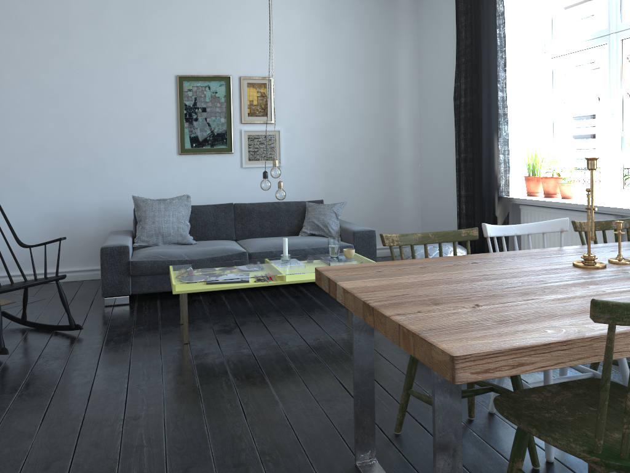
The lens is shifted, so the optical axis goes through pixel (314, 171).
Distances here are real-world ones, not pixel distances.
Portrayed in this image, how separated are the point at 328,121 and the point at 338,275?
4179 millimetres

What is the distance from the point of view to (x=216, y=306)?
4.26 meters

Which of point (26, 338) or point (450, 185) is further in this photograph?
point (450, 185)

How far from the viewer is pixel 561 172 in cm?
484

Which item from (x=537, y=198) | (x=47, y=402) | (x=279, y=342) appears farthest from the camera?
(x=537, y=198)

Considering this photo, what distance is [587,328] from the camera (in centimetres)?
130

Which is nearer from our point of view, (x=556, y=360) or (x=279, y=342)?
(x=556, y=360)

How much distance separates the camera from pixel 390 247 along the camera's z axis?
2225mm

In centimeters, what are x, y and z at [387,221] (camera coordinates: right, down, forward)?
(83, 57, 625)

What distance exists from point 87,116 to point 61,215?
0.99 m

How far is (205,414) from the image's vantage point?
8.00 ft

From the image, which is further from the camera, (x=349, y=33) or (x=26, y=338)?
(x=349, y=33)

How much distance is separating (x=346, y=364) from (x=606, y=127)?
2921mm

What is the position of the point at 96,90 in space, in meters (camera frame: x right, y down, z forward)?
(-2.15, -0.80, 5.34)

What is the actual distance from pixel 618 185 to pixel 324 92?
9.98 feet

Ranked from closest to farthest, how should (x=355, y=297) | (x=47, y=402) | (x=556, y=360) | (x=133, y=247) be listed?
(x=556, y=360) → (x=355, y=297) → (x=47, y=402) → (x=133, y=247)

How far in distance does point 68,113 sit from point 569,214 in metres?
4.57

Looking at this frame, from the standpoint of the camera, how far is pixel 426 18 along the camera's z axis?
241 inches

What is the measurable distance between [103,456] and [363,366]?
42.5 inches

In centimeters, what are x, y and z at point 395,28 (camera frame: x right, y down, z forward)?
(93, -166, 625)

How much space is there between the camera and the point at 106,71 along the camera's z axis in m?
5.36

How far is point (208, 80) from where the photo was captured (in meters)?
5.64

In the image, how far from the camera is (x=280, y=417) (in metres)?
2.40
